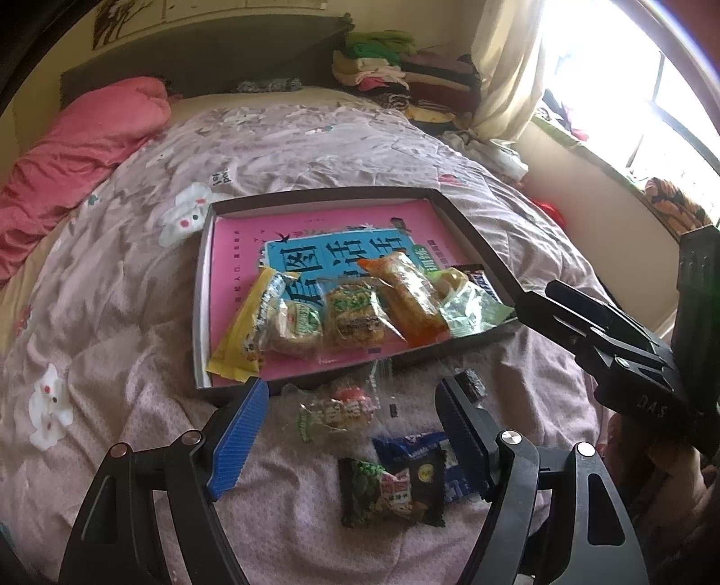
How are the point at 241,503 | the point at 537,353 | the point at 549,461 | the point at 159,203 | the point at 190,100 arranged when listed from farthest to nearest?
the point at 190,100 → the point at 159,203 → the point at 537,353 → the point at 241,503 → the point at 549,461

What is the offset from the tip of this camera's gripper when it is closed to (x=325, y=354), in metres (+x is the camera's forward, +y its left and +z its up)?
(0.073, 0.021, 0.000)

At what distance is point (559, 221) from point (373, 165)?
137.3 centimetres

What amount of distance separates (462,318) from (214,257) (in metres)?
0.242

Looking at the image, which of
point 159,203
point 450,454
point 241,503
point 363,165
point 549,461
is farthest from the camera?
point 363,165

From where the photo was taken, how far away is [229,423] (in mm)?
79

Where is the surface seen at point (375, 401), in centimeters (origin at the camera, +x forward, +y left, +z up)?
(17.2, -1.3, -6.0)

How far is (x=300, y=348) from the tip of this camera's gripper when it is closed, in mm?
76

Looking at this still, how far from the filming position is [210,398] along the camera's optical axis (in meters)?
0.161

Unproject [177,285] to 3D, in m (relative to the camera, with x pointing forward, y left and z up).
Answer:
(0.228, 0.169, 0.022)

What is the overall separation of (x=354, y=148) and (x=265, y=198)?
0.346 m

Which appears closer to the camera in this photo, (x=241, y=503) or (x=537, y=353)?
(x=241, y=503)

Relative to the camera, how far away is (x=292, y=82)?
3.988ft

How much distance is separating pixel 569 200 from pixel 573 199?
28mm

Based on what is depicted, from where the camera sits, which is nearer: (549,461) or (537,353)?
(549,461)

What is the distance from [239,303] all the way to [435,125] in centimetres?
174.0

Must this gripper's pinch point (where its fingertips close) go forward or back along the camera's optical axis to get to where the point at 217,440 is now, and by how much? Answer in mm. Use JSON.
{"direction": "back", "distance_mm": 60}

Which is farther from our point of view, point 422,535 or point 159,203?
point 159,203

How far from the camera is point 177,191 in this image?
33.1 cm

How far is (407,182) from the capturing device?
1.459ft

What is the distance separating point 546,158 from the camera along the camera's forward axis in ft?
4.051

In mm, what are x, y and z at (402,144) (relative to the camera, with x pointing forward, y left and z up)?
(611, -122, 416)

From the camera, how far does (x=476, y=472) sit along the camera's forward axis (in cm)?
6.6

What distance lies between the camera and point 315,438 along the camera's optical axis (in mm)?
159

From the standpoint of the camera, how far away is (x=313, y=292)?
0.252 metres

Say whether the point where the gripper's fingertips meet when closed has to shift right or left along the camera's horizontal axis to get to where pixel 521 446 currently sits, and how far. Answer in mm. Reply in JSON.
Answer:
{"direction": "right", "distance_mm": 50}

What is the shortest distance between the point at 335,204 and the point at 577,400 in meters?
0.366
